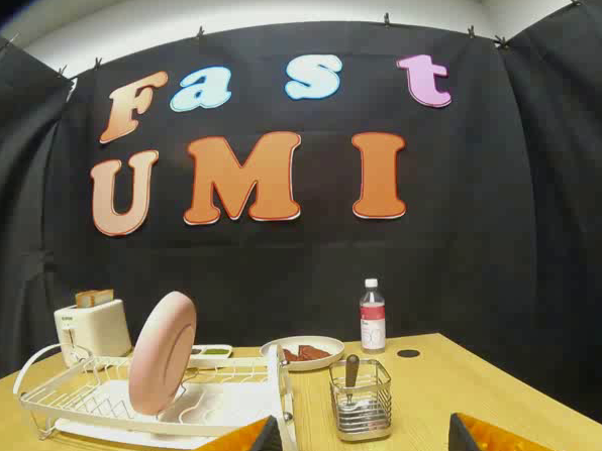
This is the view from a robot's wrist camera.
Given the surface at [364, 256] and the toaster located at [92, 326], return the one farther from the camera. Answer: the surface at [364, 256]
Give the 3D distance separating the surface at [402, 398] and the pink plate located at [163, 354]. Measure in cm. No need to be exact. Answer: about 37 centimeters
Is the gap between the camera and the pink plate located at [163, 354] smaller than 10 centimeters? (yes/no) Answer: no
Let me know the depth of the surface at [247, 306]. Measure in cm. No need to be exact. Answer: about 89 centimeters
